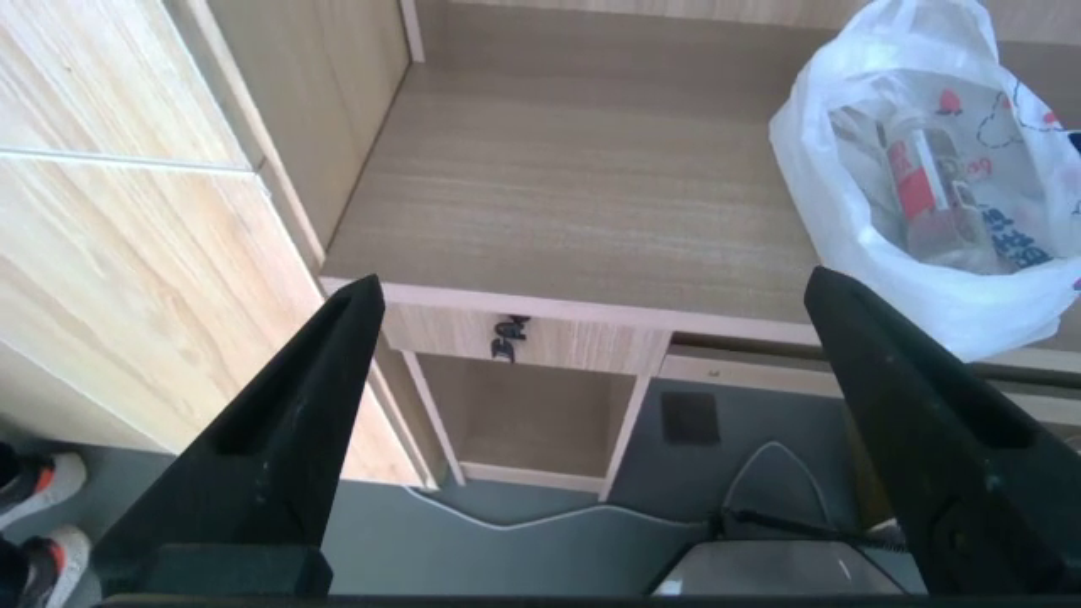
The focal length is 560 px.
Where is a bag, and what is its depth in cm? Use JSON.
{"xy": [909, 58], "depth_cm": 53.9}
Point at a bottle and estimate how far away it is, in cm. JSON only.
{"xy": [948, 235], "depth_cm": 46.4}
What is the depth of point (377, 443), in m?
0.865
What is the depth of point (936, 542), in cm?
8.7
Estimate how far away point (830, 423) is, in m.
1.158
